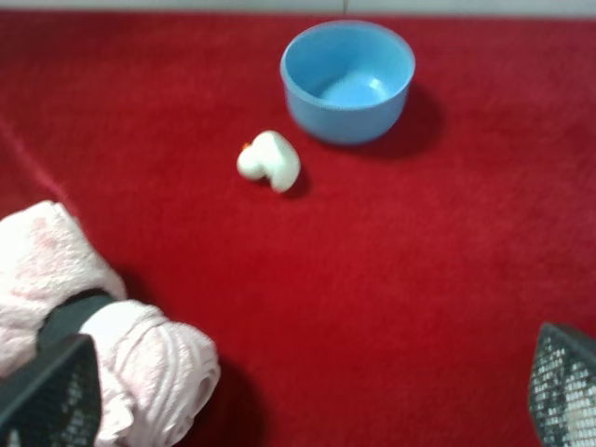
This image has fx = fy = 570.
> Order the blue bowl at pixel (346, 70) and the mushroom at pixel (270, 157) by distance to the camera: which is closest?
the mushroom
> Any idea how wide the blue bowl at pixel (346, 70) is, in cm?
about 11.2 centimetres
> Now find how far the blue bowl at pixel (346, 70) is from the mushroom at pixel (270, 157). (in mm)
about 155 millimetres
